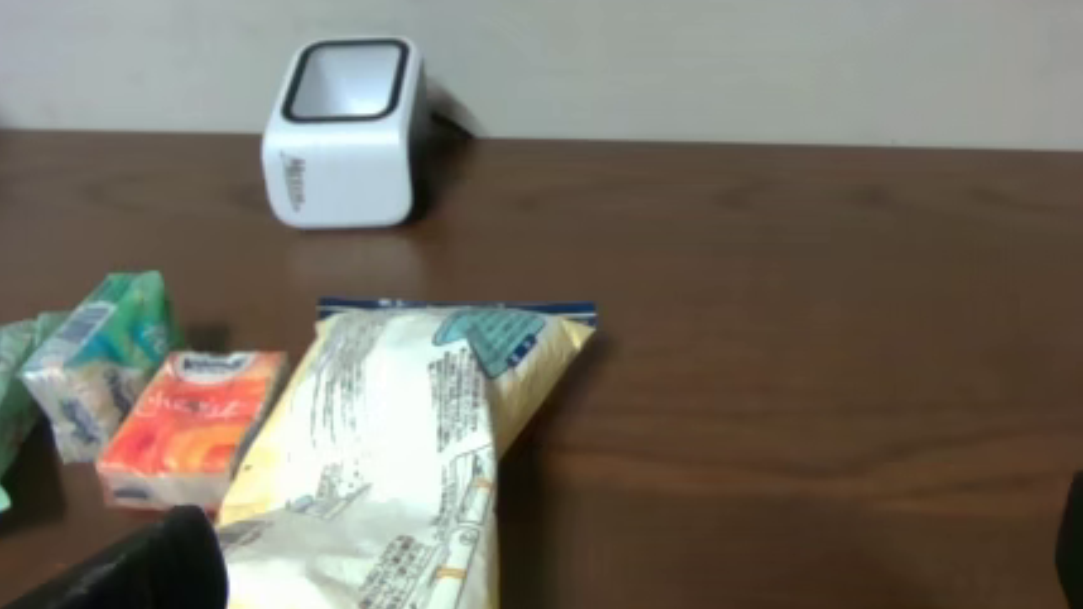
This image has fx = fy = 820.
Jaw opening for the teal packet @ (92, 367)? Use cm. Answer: 3.9 cm
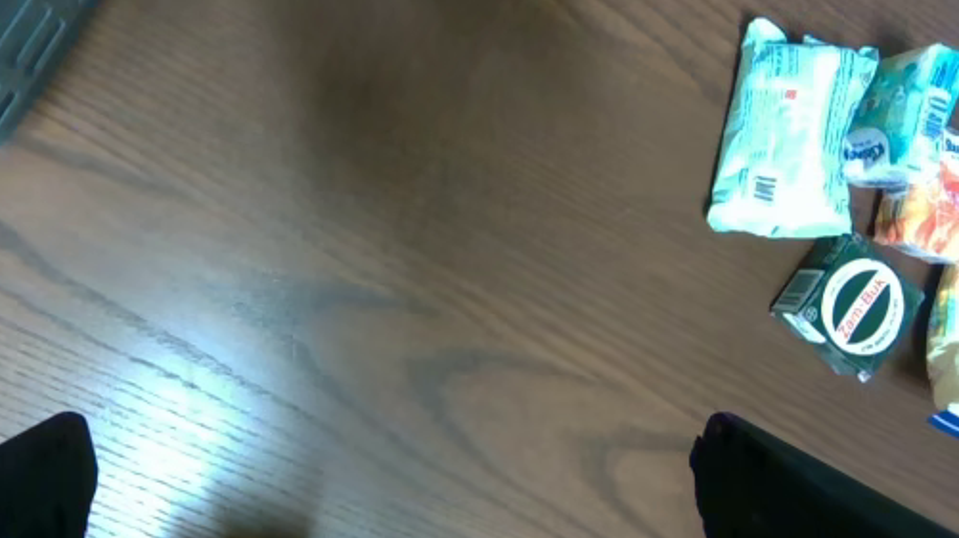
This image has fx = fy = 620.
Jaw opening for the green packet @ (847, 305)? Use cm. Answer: 6.8 cm
